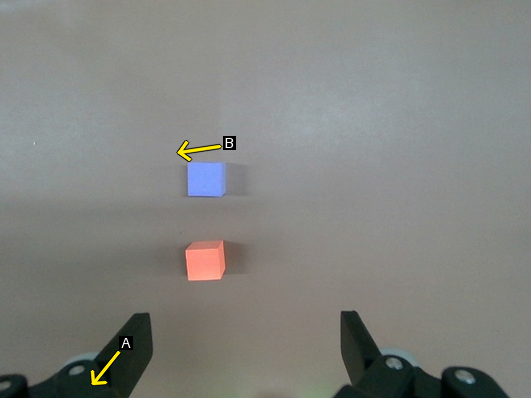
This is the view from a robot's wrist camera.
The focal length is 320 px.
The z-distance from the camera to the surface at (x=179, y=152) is 0.627 metres.
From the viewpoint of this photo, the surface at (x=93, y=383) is 0.097 metres away.
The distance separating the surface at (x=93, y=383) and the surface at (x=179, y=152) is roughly 0.563 metres.
